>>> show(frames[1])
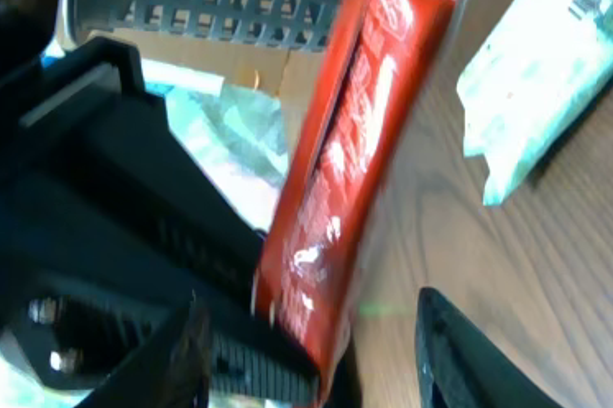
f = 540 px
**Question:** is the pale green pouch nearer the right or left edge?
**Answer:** Right.

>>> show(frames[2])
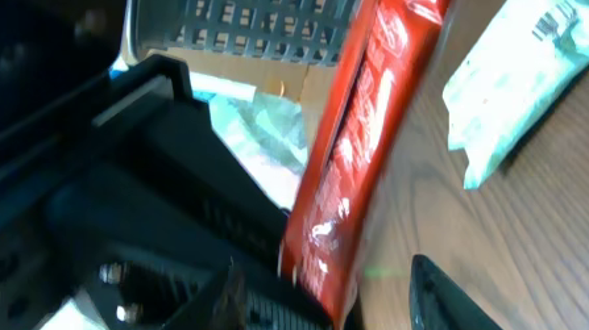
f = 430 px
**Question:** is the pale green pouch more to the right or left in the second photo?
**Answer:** Right.

